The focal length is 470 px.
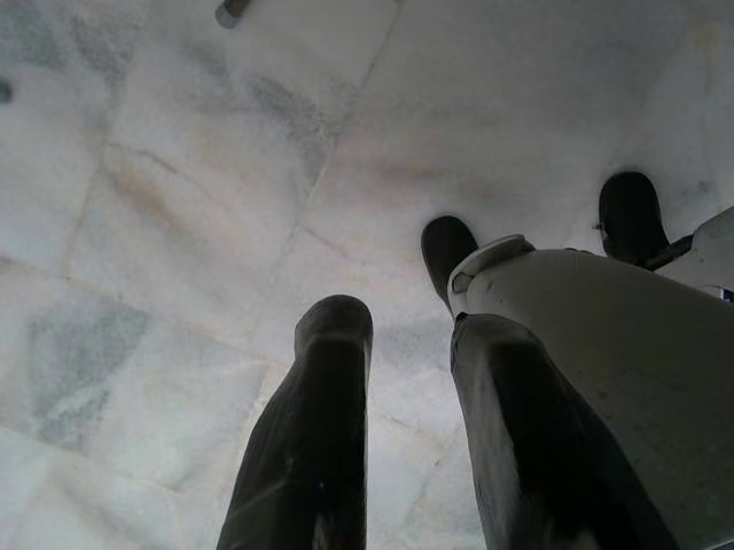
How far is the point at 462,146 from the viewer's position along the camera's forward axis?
0.601m

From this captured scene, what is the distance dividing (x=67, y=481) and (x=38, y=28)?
64.8 cm

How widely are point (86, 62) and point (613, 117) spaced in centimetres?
68.1

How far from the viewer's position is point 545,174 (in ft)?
1.977

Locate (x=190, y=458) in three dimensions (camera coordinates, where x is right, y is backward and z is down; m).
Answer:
(-0.270, -0.700, 0.278)

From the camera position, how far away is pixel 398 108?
0.597 metres

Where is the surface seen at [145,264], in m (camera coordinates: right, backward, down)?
(-0.314, -0.649, -0.013)

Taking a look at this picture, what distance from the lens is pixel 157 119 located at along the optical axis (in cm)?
61.6

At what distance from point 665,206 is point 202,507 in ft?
2.592

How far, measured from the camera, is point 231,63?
0.599m

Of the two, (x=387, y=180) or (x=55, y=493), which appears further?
(x=55, y=493)

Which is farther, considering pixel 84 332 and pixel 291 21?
pixel 84 332

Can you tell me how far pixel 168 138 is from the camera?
2.032ft

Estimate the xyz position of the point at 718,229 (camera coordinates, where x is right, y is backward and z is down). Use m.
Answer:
(0.295, -0.394, -0.037)

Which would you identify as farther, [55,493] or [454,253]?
[55,493]

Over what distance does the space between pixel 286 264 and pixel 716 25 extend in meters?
0.608

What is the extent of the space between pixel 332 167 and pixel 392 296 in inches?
7.50

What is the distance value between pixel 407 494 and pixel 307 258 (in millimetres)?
384

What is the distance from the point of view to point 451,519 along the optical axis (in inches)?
27.83

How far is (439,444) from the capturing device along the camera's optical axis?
2.240ft

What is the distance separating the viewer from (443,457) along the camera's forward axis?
0.687 meters
